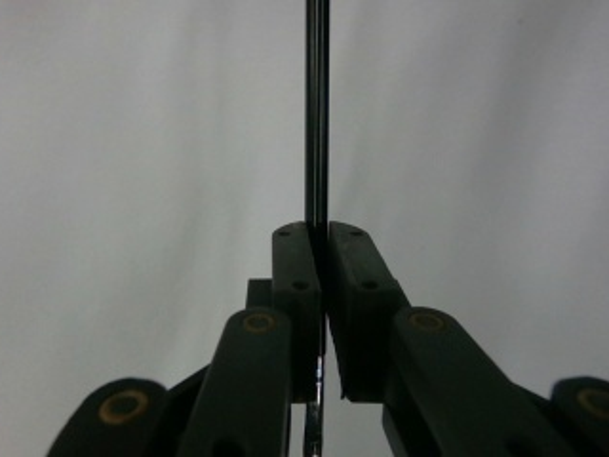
Can the camera see the rod right now?
Answer:
Yes
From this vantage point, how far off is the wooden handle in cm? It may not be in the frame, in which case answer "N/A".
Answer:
N/A
